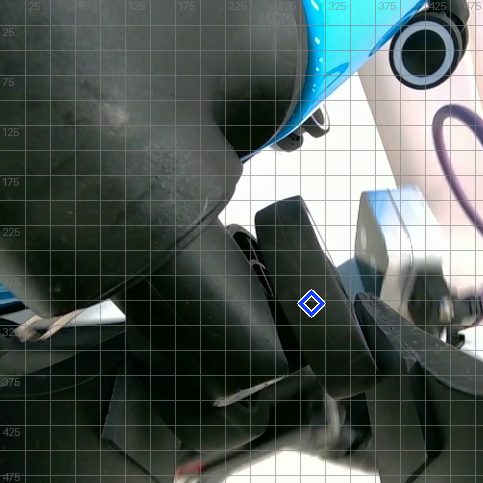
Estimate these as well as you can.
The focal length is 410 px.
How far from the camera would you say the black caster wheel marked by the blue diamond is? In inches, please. approx. 3.9in
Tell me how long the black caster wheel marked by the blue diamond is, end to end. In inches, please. approx. 2.0in
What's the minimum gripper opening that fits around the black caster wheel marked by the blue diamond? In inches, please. approx. 0.6in
